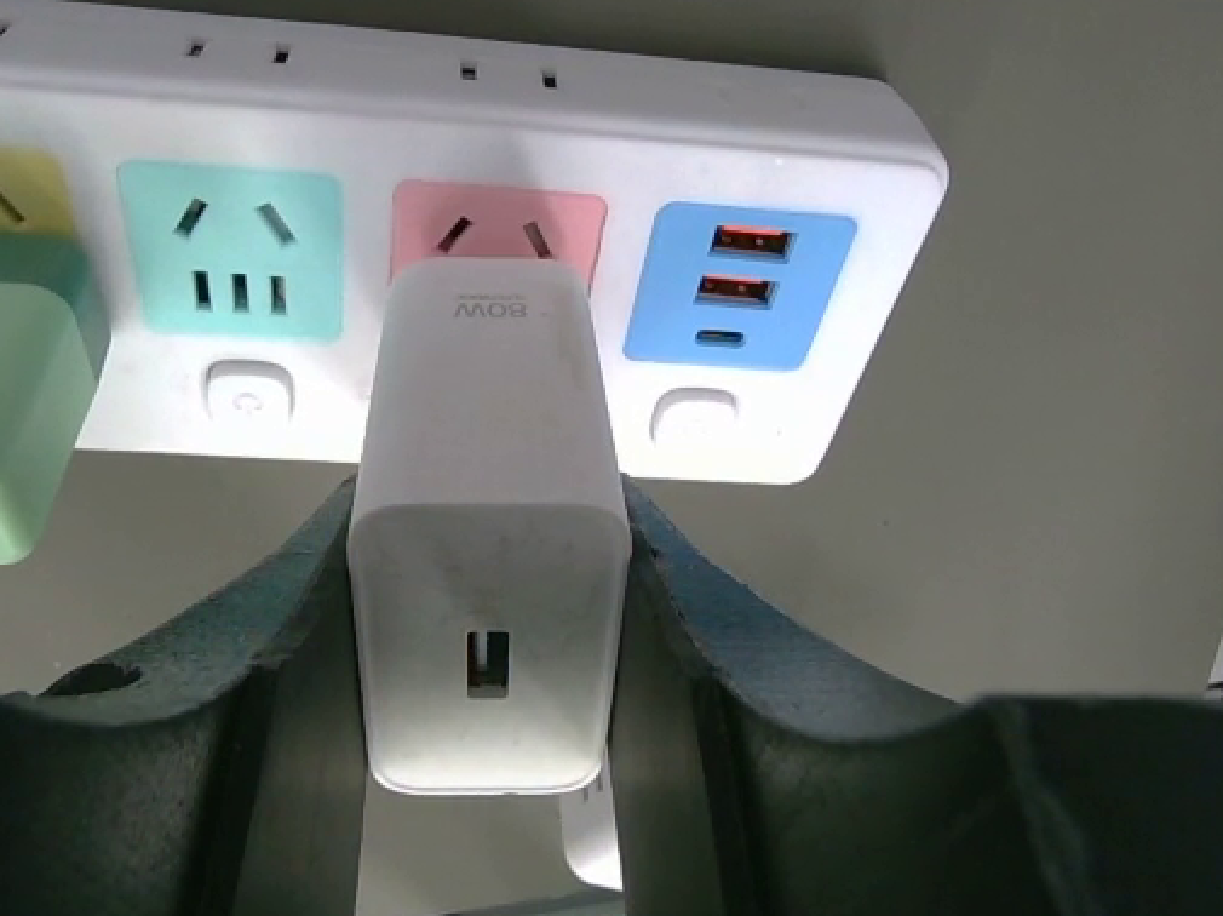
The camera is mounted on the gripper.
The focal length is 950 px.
Which way would a fan aimed from the white plug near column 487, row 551 at the long white power strip push the air, left or right as seen by the camera? right
Going to the long white power strip after the white plug, would the gripper head left or right? right
If a printer prints this photo starting from its top edge, which of the white plug or the long white power strip gets printed first? the long white power strip
